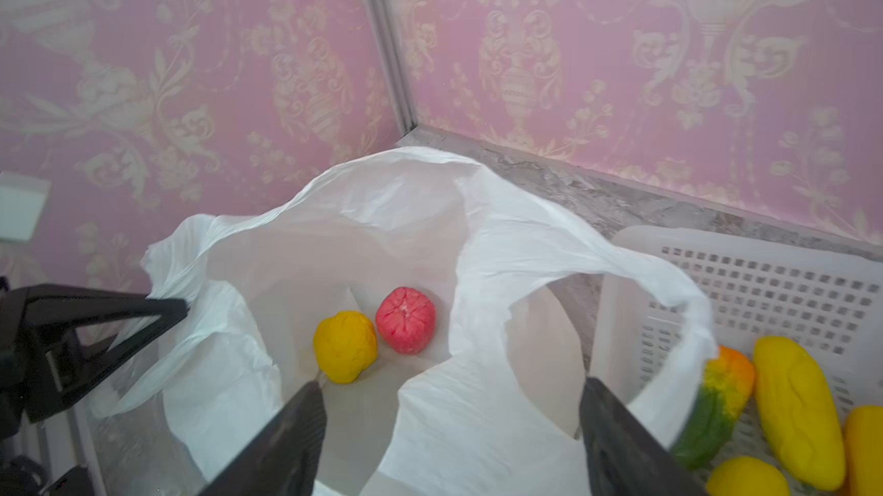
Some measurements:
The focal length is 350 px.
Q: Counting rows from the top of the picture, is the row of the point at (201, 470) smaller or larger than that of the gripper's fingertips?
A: larger
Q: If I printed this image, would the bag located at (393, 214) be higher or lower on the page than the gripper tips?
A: higher
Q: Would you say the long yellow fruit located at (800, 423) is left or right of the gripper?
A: right
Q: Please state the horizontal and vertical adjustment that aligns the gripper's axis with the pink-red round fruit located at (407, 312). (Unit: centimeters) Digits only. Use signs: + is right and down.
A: [-4.5, 20.4]
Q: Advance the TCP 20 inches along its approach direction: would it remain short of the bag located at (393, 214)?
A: no
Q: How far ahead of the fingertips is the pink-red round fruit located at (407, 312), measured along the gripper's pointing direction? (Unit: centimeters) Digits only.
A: 24.5
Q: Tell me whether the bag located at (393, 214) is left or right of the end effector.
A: left
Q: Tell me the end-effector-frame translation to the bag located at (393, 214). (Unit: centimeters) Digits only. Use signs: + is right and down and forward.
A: [-4.8, 6.7, 22.1]
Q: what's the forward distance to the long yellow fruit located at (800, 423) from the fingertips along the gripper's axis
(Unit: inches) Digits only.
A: 4.0
